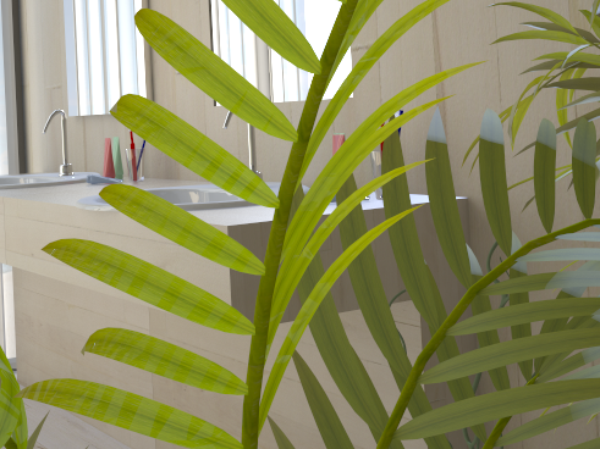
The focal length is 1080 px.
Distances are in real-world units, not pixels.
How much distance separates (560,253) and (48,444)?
295 cm

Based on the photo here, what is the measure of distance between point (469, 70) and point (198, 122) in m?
1.14

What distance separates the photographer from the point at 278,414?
8.31ft

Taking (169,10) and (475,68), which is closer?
(475,68)

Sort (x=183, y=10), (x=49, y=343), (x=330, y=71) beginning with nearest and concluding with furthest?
(x=330, y=71)
(x=183, y=10)
(x=49, y=343)

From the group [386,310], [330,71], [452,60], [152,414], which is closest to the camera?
[330,71]

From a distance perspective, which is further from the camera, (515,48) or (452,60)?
(452,60)

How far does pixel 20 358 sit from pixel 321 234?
3.74 meters

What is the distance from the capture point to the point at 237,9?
36cm

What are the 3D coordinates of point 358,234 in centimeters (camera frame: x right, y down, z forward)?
(3, 1, 63)

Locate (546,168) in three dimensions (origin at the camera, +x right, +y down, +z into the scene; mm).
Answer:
(153, -35, 673)

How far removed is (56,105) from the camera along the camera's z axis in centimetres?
395

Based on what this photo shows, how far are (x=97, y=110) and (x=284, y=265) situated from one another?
3.18 m

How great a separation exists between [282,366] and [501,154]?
24 centimetres

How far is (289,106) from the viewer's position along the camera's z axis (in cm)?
262

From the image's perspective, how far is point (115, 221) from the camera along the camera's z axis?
2.22 m

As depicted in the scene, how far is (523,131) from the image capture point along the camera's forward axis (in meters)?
1.96

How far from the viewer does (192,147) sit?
396mm

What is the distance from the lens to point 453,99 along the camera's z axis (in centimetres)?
211

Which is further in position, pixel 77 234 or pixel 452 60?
pixel 77 234

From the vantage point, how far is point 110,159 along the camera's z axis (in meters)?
3.21

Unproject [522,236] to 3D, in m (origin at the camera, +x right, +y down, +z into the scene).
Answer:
(0.40, 0.02, 1.99)

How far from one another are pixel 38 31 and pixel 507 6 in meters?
2.54
